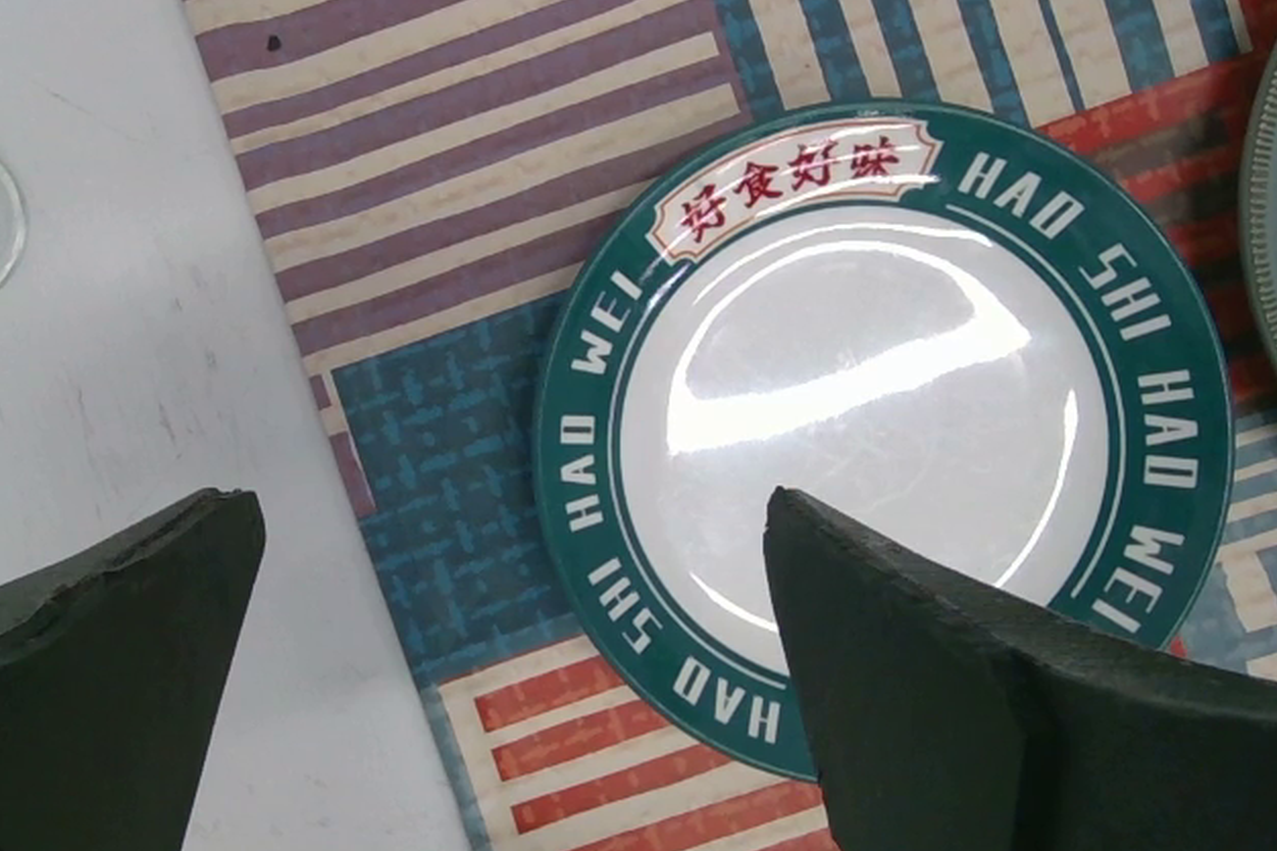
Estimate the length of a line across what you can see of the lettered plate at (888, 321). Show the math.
Real size: about 19.9 cm
Opposite edges: (546, 540), (1198, 296)
Size in pixels = sqrt((1198 - 546)^2 + (540 - 296)^2) = 696 px
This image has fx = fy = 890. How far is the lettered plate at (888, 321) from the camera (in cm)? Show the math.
Depth = focal length * real size / size in pixels = 890 * 19.9 / 696 = 25.4 cm
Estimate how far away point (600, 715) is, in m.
0.282
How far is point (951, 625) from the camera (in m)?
0.087
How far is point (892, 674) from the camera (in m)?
0.098
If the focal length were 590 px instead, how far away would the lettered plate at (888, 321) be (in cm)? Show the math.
Depth = focal length * real size / size in pixels = 590 * 19.9 / 696 = 16.9 cm
